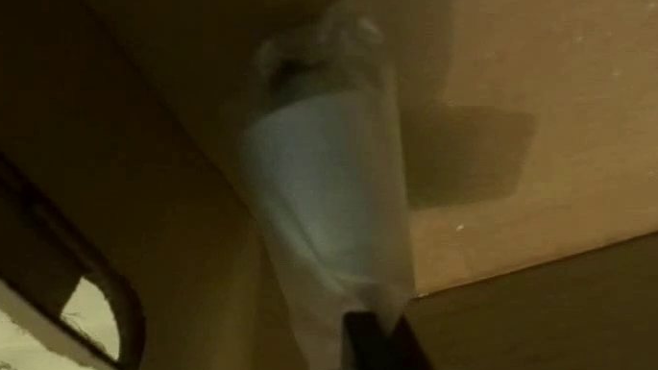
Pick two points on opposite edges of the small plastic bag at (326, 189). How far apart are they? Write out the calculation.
Physical span ≈ 7.6 cm
Edge pixels: (303, 26), (344, 313)
Span in the image = √((344 - 303)² + (313 - 26)²) = 290 px
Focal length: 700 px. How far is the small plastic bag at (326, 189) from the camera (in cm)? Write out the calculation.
Depth = focal length · physical span / span in the image = 700 · 7.6 / 290 = 18.3 cm
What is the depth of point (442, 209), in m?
0.239
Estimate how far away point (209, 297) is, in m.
0.212
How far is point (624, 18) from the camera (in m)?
0.186
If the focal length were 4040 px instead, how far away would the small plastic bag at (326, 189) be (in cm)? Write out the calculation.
Depth = focal length · physical span / span in the image = 4040 · 7.6 / 290 = 105.9 cm
